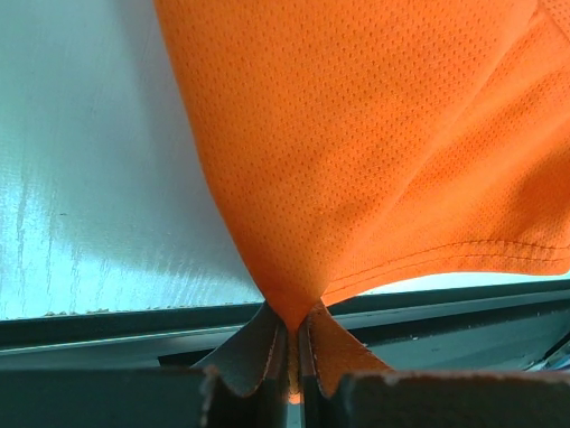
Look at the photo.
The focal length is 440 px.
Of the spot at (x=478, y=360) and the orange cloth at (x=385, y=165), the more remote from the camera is the spot at (x=478, y=360).
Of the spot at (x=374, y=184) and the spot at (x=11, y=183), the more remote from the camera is the spot at (x=374, y=184).
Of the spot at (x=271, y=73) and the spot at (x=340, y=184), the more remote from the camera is the spot at (x=340, y=184).
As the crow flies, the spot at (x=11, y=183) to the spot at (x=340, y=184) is 3 in.
